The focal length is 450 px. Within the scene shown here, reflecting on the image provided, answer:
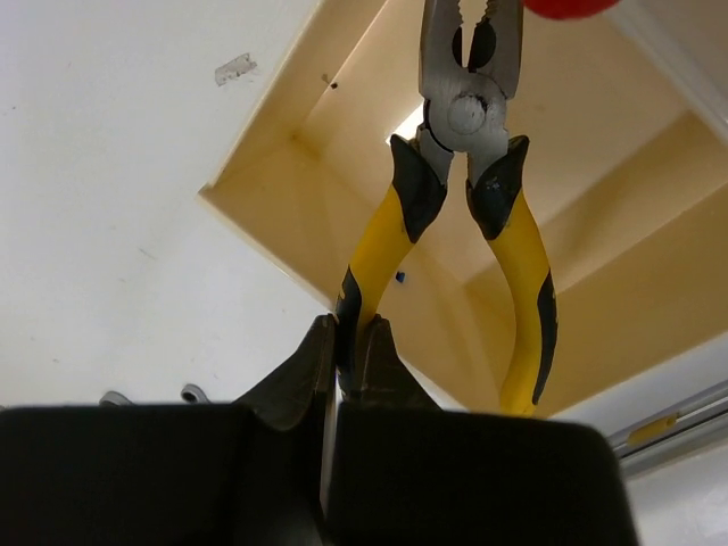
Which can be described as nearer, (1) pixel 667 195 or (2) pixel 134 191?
(1) pixel 667 195

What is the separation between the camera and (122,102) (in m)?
0.302

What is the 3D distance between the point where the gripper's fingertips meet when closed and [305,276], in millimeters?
23

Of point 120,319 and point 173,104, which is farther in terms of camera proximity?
point 120,319

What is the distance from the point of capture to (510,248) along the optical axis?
124 millimetres

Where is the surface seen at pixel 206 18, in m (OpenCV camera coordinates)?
(-0.093, -0.153, 0.262)

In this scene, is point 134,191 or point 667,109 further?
point 134,191

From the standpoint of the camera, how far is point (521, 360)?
14.3cm

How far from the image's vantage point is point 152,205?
1.117 ft

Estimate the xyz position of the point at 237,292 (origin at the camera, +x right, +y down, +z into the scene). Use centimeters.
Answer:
(-10.4, 1.3, 36.6)

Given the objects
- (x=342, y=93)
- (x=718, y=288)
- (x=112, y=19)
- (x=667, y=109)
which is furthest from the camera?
(x=112, y=19)

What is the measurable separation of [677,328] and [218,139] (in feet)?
0.906

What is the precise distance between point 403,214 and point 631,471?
0.368m

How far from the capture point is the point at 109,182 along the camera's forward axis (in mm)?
339

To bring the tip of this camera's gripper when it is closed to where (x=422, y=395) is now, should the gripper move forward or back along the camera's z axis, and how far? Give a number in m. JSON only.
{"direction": "back", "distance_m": 0.066}

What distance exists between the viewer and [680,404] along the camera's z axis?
1.066 ft

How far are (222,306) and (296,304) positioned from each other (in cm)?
6.9

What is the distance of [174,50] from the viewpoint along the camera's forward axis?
0.905ft

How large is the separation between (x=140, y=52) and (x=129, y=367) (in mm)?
307

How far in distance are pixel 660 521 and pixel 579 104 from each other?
1.223 ft

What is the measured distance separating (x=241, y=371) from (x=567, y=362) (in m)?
0.311

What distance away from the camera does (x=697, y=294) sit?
0.151 m

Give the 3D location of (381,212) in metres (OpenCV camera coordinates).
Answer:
(0.005, -0.018, 0.121)

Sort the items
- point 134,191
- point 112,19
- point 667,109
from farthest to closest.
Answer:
point 134,191 > point 112,19 > point 667,109

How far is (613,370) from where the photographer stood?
0.156 m

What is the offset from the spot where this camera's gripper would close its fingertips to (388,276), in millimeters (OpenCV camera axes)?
(13, -17, -23)

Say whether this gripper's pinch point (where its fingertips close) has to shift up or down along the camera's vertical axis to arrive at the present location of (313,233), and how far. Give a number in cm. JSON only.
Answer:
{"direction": "up", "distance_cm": 3.4}
